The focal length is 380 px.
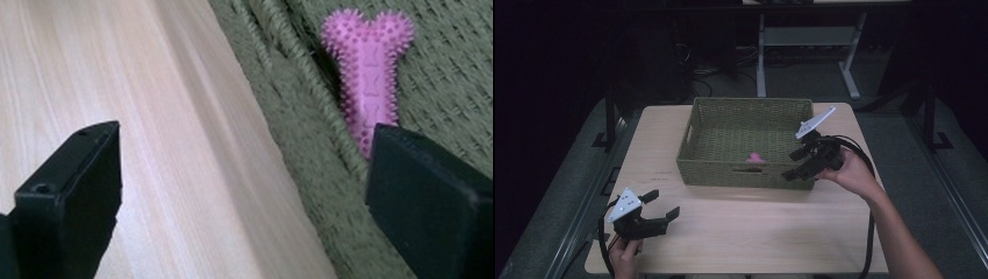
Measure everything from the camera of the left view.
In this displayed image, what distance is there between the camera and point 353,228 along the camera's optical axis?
16.8 cm

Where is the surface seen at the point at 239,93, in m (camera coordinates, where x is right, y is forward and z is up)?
(-0.006, 0.279, 0.034)

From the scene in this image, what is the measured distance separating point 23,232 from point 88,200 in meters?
0.014

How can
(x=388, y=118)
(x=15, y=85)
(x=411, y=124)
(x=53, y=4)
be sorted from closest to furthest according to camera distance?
(x=388, y=118) → (x=411, y=124) → (x=15, y=85) → (x=53, y=4)

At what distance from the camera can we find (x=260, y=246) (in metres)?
0.245

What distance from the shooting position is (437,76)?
27.0cm

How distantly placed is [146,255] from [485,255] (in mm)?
213

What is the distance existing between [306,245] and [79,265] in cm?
18.8

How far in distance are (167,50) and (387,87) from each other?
16.3cm

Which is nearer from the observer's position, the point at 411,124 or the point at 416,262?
the point at 416,262

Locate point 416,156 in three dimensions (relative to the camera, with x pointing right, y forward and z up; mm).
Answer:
(35, 84, -4)

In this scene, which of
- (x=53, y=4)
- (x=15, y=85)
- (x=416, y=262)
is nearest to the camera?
(x=416, y=262)

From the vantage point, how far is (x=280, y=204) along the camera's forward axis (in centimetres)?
25.2

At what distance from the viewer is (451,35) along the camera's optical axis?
0.278m

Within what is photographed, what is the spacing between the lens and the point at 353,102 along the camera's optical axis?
238 mm

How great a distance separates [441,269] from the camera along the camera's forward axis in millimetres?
78

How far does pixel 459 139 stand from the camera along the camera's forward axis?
25.6 cm

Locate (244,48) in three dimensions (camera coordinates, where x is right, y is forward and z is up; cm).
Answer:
(-0.2, 24.8, 6.0)

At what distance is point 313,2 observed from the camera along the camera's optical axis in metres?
0.295

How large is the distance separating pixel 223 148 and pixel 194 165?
0.024 m

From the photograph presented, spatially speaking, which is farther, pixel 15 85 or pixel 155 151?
pixel 15 85

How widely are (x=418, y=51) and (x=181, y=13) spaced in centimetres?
18.1

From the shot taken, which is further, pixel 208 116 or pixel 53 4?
pixel 53 4
